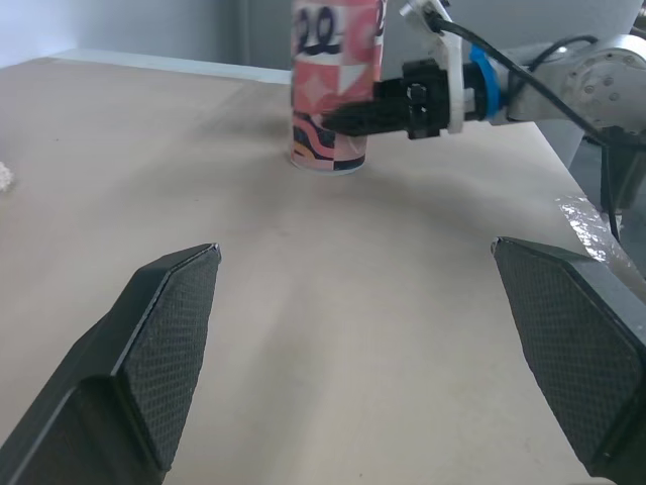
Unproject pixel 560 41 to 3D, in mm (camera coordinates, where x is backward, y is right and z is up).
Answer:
(-301, 182, 154)

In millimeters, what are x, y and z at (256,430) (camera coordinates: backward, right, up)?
(-168, -29, -80)

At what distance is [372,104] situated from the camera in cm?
31.5

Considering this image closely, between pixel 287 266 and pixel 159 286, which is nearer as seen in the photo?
pixel 159 286

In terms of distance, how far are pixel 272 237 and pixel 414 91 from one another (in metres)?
0.16

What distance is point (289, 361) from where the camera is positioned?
0.20m

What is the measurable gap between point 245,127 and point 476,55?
246 mm

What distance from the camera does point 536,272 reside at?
0.271 ft

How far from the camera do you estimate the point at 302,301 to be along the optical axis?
23.4 centimetres

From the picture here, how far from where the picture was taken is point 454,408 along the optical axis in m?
0.18

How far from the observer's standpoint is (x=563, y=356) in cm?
7.3

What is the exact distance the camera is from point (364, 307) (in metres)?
0.23

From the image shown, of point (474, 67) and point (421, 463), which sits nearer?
point (421, 463)

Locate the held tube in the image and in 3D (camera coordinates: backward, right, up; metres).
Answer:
(336, 91), at (-0.313, 0.010, 0.119)

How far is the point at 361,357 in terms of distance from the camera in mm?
203

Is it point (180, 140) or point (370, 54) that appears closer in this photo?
point (370, 54)

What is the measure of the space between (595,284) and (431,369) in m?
0.14

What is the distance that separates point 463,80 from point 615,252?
0.17 meters
